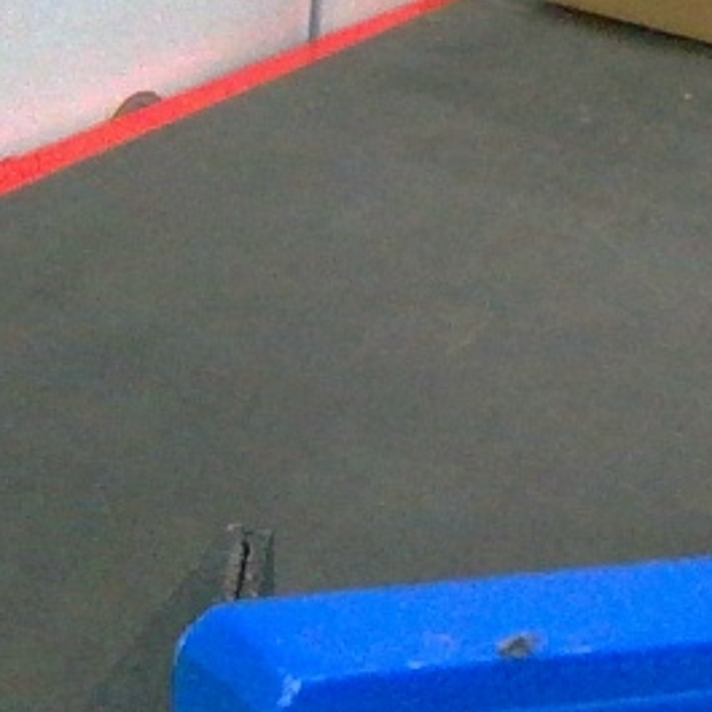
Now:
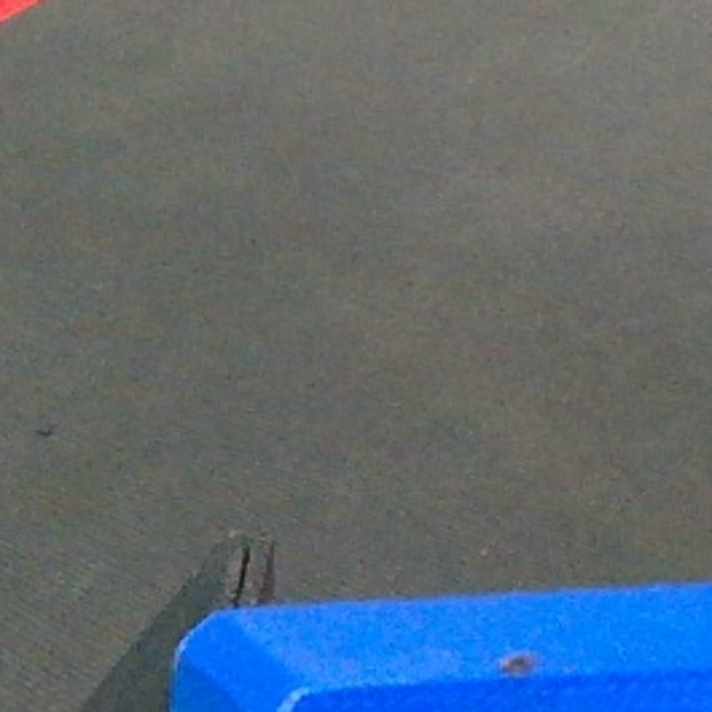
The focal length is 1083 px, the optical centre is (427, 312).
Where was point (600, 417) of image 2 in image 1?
out of view
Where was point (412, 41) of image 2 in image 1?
[315, 301]
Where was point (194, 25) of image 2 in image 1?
[107, 258]
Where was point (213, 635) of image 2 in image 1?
on the gripper
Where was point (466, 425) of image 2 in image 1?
out of view
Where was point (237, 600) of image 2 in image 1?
on the gripper
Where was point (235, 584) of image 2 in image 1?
on the gripper
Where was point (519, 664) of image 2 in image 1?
on the gripper
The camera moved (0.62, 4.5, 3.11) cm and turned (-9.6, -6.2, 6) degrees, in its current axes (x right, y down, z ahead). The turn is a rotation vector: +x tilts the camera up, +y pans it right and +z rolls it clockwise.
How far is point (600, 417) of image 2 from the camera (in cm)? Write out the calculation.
Same point in image 1: out of view, so can't triangulate
Depth by eye ≈ 40.0 cm
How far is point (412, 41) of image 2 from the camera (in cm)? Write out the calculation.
Same point in image 1: (315, 301)
Lens distortion: small
Corrected for the turn = (315, 301) rotated by (9.6, 6.2, -6) degrees = (422, 124)
Disparity in y = 124 - 41 = 83 px
Pixels from centre = 124 - 312 = -188 px
Depth = (focal length × move down - pixels from centre × move ahead) / disparity = (1083 × 4.5 - (-188) × 3.11) / 83 = (4873.5 - (-584.68)) / 83 = 5458.18 / 83 = 65.8 cm
